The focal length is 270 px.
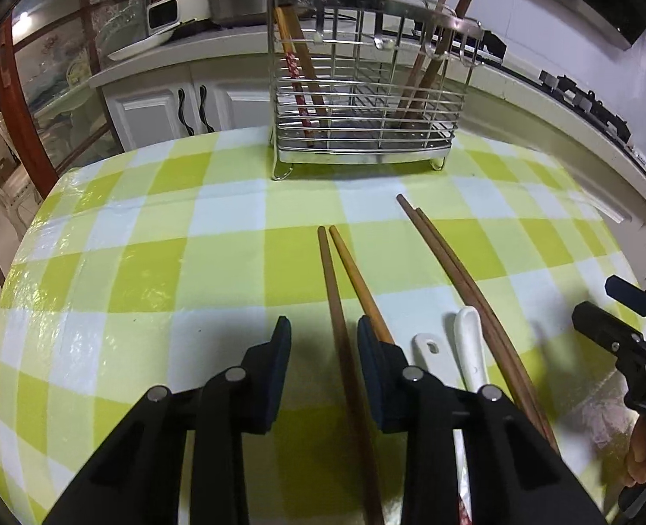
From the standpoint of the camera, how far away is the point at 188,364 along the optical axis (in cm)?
12.1

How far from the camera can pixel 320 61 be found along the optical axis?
12.99 inches

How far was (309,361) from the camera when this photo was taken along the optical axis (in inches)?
5.01

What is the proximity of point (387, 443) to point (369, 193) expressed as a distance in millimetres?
173

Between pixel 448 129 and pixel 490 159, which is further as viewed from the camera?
pixel 490 159

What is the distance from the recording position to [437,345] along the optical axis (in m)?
0.127

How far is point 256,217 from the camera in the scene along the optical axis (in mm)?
183

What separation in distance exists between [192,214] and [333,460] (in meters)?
0.186

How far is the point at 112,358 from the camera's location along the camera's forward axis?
0.380 ft

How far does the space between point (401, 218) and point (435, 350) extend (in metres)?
0.101

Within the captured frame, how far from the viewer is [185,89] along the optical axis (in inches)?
16.90

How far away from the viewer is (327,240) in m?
0.173

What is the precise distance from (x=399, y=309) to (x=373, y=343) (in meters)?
0.055

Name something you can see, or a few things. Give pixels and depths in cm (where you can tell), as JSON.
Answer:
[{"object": "dark brown chopstick", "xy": [339, 321], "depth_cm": 14.1}, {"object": "wire caddy", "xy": [360, 100]}]

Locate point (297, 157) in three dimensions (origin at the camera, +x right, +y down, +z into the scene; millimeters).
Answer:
(-19, -77, 185)

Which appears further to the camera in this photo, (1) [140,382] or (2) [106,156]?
(2) [106,156]

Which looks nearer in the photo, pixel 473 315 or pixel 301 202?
pixel 473 315

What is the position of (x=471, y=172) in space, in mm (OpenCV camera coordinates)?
(154, -93, 235)
